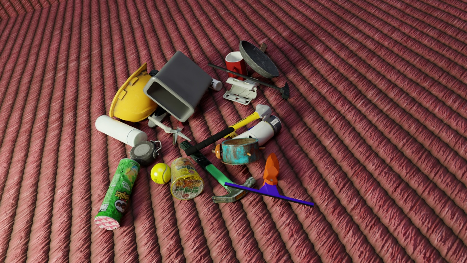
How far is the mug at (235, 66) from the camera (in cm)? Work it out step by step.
Edges: (238, 51), (238, 79)
Real size across the line of sight ≈ 11.6 cm
Apparent size = 79 - 51 = 28 px
Focal length ≈ 330 px
Depth = focal length × real size / apparent size = 330 × 11.6 / 28 = 136.7 cm
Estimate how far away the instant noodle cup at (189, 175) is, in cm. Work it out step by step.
Edges: (187, 158), (187, 200)
Real size across the line of sight ≈ 12.7 cm
Apparent size = 200 - 158 = 42 px
Depth = focal length × real size / apparent size = 330 × 12.7 / 42 = 99.8 cm
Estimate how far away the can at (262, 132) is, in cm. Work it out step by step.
Edges: (248, 137), (277, 117)
Real size across the line of sight ≈ 11.6 cm
Apparent size = √((277 - 248)² + (137 - 117)²) = 35 px
Depth = focal length × real size / apparent size = 330 × 11.6 / 35 = 109.4 cm
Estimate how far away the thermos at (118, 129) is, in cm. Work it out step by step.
Edges: (97, 118), (146, 141)
Real size across the line of sight ≈ 20.0 cm
Apparent size = √((146 - 97)² + (141 - 118)²) = 54 px
Depth = focal length × real size / apparent size = 330 × 20.0 / 54 = 122.2 cm
